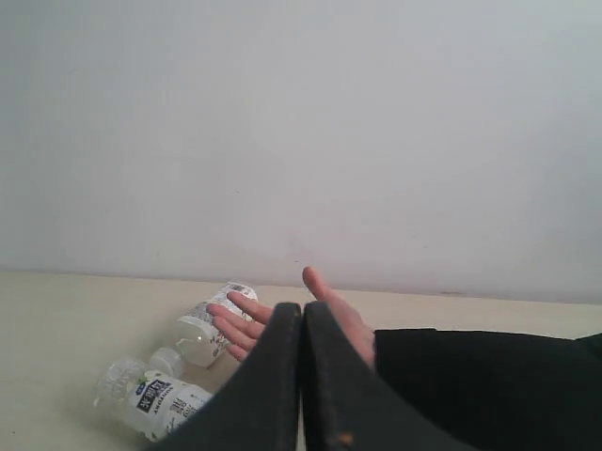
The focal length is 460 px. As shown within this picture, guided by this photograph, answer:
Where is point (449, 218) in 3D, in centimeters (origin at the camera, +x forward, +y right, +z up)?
(71.8, 23.1, -1.8)

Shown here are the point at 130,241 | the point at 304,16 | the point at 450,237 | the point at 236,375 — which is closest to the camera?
the point at 236,375

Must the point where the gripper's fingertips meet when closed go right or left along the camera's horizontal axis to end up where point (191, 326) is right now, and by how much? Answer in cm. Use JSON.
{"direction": "left", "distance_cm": 13.6}

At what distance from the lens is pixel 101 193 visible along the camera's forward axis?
797mm

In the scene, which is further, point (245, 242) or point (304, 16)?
point (245, 242)

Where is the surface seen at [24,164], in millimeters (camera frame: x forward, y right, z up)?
(801, -469, 72)

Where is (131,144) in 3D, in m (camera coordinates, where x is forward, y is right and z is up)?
(0.755, -0.273, 0.102)

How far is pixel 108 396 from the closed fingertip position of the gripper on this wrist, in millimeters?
453

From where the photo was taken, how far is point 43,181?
80.7 centimetres

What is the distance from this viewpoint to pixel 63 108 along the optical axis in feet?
2.464

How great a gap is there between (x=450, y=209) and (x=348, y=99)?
0.752 feet

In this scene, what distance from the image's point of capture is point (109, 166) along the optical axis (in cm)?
77.7

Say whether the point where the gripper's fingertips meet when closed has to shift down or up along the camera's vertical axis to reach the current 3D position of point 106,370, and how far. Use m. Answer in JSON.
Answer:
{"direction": "down", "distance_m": 0.146}

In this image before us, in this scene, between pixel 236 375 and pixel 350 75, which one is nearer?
pixel 236 375

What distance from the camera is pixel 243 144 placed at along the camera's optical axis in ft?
2.372

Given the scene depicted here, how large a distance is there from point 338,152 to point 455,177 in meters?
0.178

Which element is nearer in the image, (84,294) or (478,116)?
(478,116)

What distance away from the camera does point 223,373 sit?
588 mm

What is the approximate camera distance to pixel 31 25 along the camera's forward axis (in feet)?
2.312

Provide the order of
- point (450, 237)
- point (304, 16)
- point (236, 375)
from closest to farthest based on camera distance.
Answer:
point (236, 375) < point (304, 16) < point (450, 237)

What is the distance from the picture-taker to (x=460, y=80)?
640 mm

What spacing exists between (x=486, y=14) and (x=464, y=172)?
0.704 ft

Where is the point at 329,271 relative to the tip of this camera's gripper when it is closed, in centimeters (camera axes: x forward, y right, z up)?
(66.3, 5.2, -7.7)

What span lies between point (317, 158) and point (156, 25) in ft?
0.991

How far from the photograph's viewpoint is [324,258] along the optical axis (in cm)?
77.6

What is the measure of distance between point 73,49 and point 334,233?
491 millimetres

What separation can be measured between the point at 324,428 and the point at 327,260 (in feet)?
2.341
